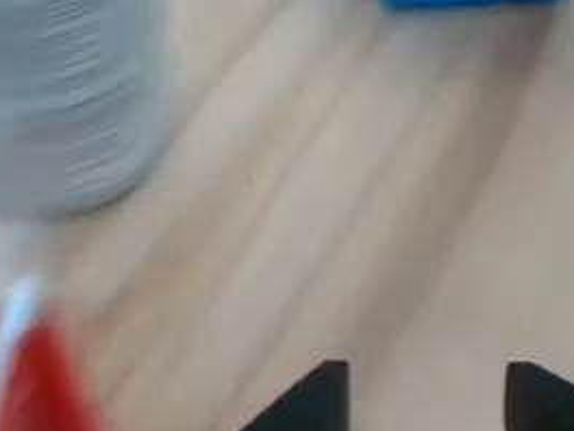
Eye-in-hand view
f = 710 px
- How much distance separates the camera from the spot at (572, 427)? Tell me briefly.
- That's 7.5 cm.
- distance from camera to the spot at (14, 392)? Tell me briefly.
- I'd estimate 21.8 cm.
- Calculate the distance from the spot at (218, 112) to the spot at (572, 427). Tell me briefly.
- Roughly 29.9 cm.
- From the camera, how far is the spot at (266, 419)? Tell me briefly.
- Its depth is about 8.4 cm.
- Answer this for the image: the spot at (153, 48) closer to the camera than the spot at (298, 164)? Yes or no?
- yes
